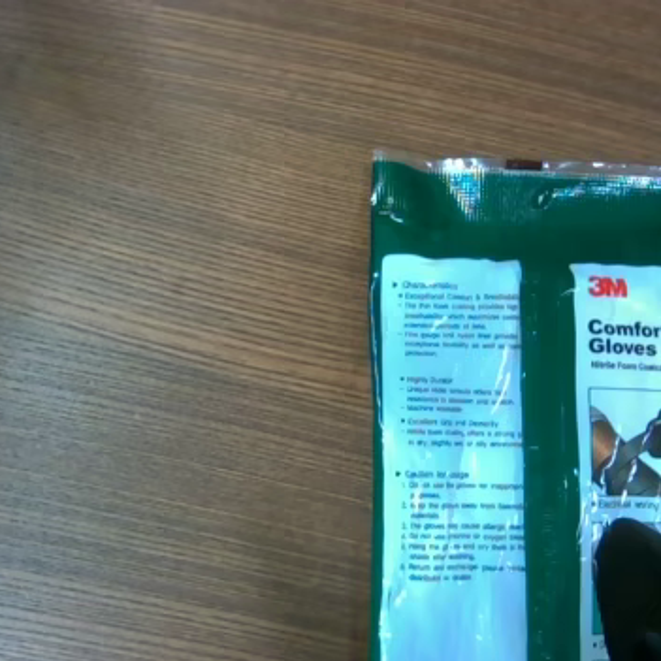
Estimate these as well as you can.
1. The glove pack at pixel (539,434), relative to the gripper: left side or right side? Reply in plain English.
The lateral correction needed for the glove pack at pixel (539,434) is to the right.
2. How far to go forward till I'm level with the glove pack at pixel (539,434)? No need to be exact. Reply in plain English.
The fingertips would draw even with the glove pack at pixel (539,434) after a forward move of 0.11 m.
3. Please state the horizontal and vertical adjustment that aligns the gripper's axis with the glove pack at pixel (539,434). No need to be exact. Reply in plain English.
The sideways and vertical offset from the gripper's axis to the glove pack at pixel (539,434) is 0.09 m right and 0.06 m down.
